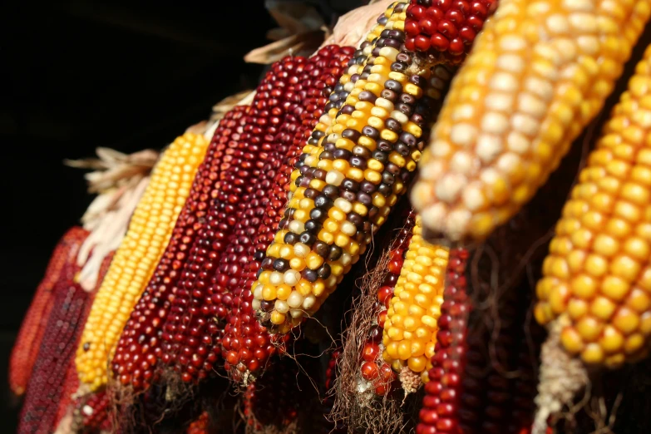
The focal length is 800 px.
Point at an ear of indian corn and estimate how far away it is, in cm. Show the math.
Pixel: (174, 260)
Opposite edges: (126, 382), (239, 106)
Span in pixels = √((239 − 126)² + (382 − 106)²) = 298 px
Real span ≈ 17.3 cm
Distance = focal length × real span ÷ span in pixels = 800 × 17.3 ÷ 298 = 46.4 cm
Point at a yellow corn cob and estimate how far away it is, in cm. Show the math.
Pixel: (138, 255)
Opposite edges: (81, 380), (193, 135)
Span in pixels = √((193 − 81)² + (380 − 135)²) = 269 px
Real span ≈ 17.2 cm
Distance = focal length × real span ÷ span in pixels = 800 × 17.2 ÷ 269 = 51.2 cm
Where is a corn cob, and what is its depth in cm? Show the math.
Pixel: (269, 210)
Opposite edges: (224, 367), (319, 51)
Span in pixels = √((319 − 224)² + (367 − 51)²) = 330 px
Real span ≈ 17.0 cm
Distance = focal length × real span ÷ span in pixels = 800 × 17.0 ÷ 330 = 41.2 cm
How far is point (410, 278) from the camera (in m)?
0.342
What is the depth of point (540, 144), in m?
0.269
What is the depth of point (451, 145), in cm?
27.2
